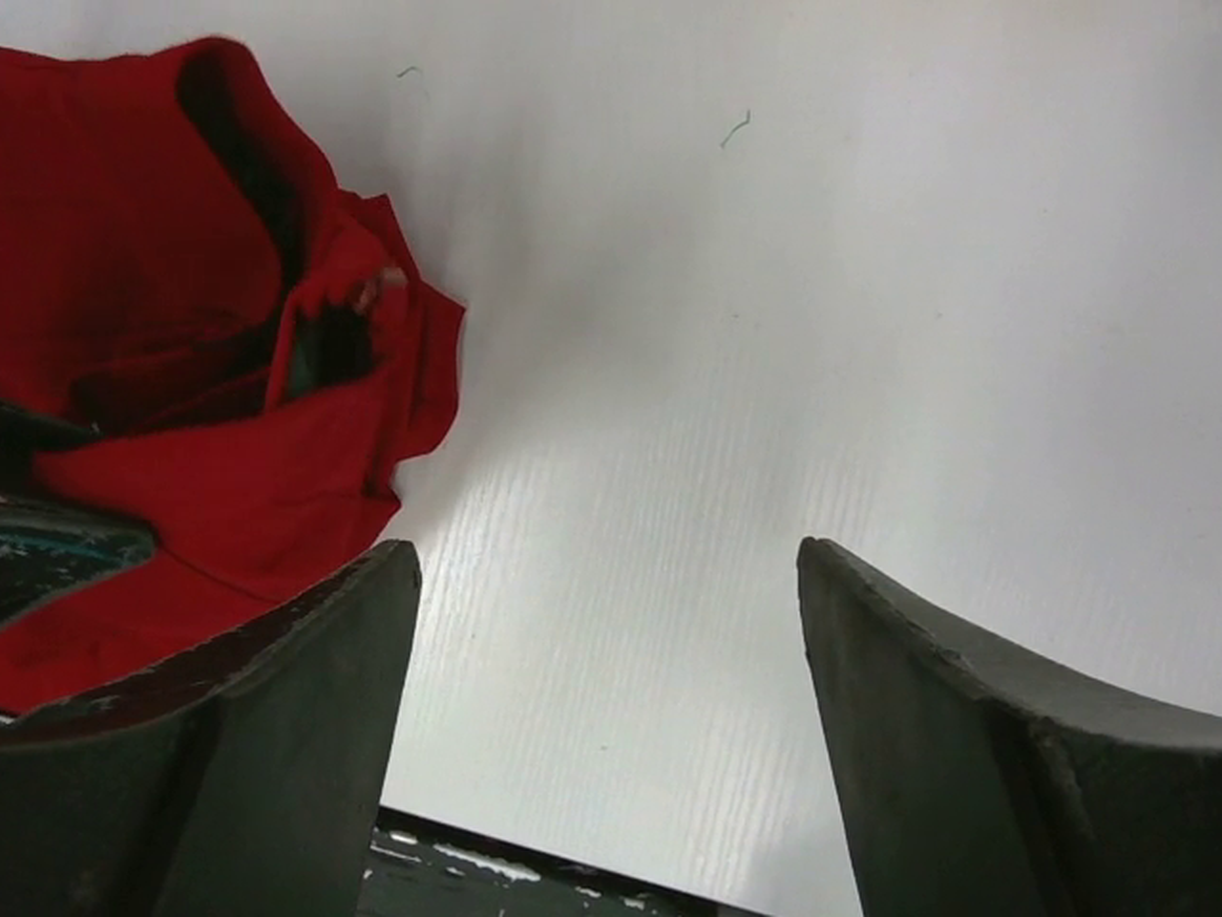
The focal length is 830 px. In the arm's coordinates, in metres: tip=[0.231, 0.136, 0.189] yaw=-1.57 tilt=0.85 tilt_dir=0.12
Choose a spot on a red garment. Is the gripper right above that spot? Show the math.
Red garment: pixel (46, 247)
Where the gripper would land: (670, 481)
Error right in the picture ≈ -0.236 m
Error up in the picture ≈ 0.091 m
Picture right, in the arm's axes = (cos(yaw), sin(yaw)) = (cos(-1.57), sin(-1.57)) = (0.001, -1.000)
Picture up, in the arm's axes = (-sin(yaw), cos(yaw)) = (1.000, 0.001)
Move = error right × picture right + error up × picture up = -0.236 × (0.001, -1.000) + 0.091 × (1.000, 0.001) = (0.091, 0.236) m
Goal = tip + move = (0.231, 0.136) + (0.091, 0.236) = (0.322, 0.372) m
Distance to move = √(0.091² + 0.236²) = 0.253 m
Lined up (within 0.02 m)? 0.253 ≥ 0.02, so no
